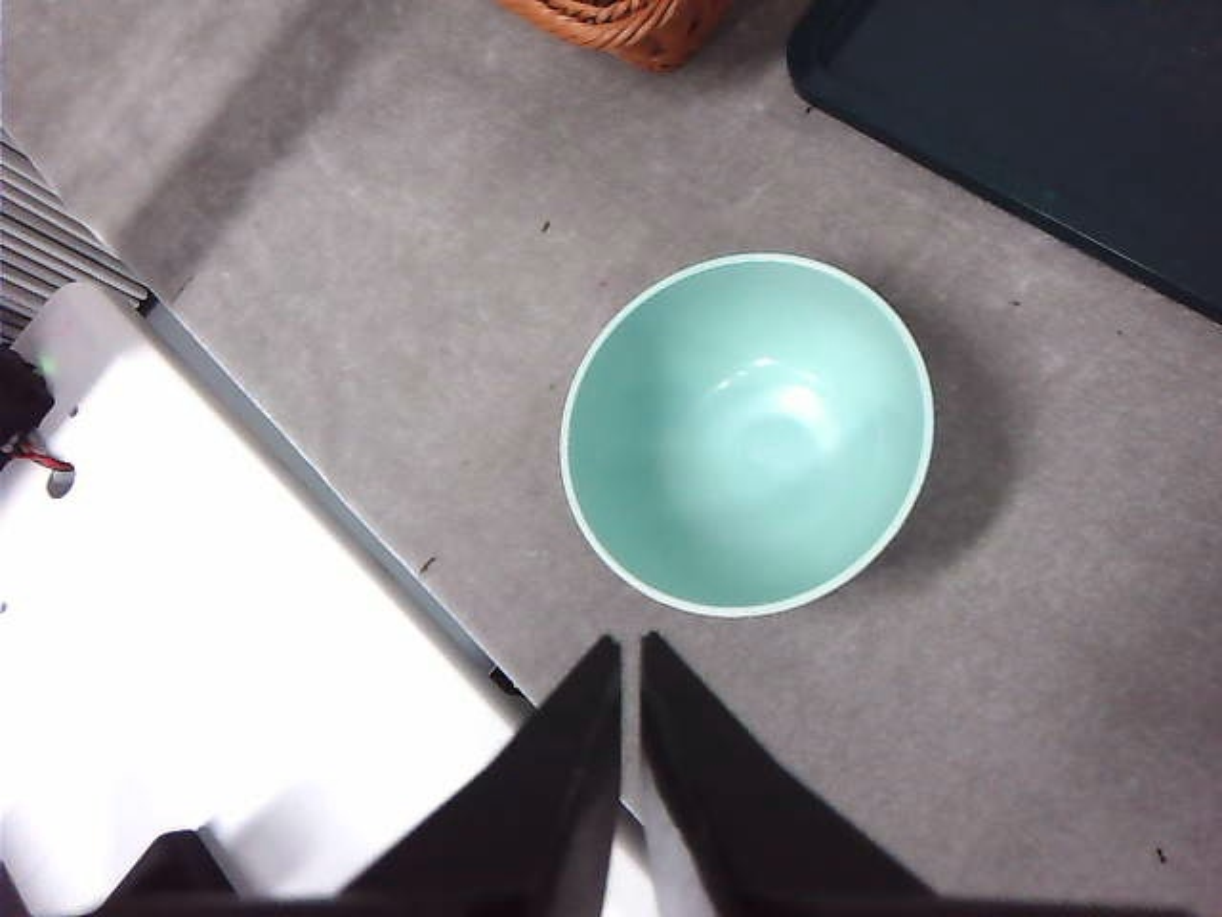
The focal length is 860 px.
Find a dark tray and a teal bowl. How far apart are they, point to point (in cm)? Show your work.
Dark tray: pixel (1072, 109), depth ≈ 31.3 cm
Teal bowl: pixel (749, 425), depth ≈ 32.5 cm
Offset across the image ≈ 16.2 cm
Depth offset = 32.5 − 31.3 = 1.2 cm
Straight-line distance = √(offset across the image² + depth offset²) = √(16.2² + 1.2²) = 16.2 cm
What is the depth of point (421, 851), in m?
0.072
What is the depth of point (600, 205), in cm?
37.8
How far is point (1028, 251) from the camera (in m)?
0.309
